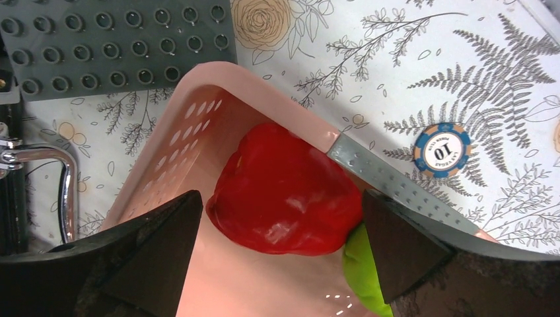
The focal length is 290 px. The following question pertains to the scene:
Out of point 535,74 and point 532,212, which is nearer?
point 535,74

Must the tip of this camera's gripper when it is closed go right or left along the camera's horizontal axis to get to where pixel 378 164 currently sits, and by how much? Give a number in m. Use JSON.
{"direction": "right", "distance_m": 0.041}

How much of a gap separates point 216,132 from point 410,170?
142mm

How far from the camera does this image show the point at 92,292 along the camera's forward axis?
66 millimetres

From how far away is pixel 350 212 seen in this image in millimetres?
161

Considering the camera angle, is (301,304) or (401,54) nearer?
(401,54)

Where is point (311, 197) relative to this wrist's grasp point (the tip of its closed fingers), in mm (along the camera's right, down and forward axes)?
(15, 0, -2)

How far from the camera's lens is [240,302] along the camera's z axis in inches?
9.37

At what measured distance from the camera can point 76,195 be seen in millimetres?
212

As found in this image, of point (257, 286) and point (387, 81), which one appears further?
point (257, 286)

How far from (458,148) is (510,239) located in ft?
0.307

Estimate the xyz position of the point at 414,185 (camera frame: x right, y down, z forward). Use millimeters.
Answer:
(57, 10, 122)

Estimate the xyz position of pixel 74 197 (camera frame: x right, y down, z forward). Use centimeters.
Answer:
(-15.5, 2.6, 21.0)

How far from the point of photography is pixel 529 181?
8.28 inches

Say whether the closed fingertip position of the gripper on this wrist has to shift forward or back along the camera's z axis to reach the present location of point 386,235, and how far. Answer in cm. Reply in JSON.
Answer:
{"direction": "back", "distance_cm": 3.4}

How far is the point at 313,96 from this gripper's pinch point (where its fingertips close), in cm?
7.9

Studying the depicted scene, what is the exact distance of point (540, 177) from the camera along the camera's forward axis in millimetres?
209

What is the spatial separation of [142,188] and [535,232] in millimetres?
283

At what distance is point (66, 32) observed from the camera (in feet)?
0.532

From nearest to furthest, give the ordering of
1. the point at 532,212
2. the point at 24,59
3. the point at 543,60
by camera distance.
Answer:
1. the point at 24,59
2. the point at 543,60
3. the point at 532,212

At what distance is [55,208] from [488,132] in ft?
1.065

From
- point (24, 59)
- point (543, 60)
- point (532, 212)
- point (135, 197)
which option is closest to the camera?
point (135, 197)

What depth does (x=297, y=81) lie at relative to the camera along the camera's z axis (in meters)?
0.191

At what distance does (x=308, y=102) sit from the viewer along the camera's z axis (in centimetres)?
19.4

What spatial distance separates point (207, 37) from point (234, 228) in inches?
4.48

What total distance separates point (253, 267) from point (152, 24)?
0.185 m

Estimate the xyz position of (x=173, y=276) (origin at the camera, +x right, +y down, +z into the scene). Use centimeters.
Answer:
(-4.3, 4.5, 11.2)
